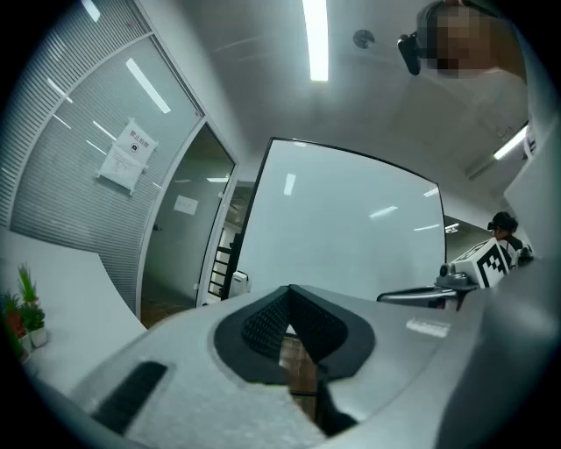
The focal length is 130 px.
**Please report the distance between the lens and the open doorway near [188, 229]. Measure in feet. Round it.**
Around 5 feet

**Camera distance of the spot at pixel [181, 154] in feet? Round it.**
Around 3 feet

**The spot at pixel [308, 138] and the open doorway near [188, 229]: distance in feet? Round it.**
Around 8 feet

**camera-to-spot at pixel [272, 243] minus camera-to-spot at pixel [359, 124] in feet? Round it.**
Around -3 feet

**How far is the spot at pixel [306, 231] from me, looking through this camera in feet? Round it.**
Around 2 feet

